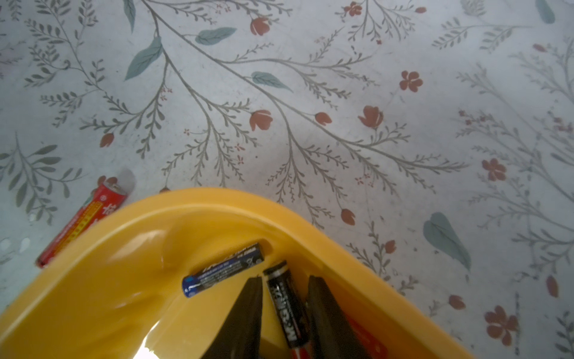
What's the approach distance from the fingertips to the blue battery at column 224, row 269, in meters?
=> 0.012 meters
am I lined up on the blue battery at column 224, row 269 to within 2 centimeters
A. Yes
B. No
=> B.
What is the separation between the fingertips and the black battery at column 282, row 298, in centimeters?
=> 0.9 centimeters
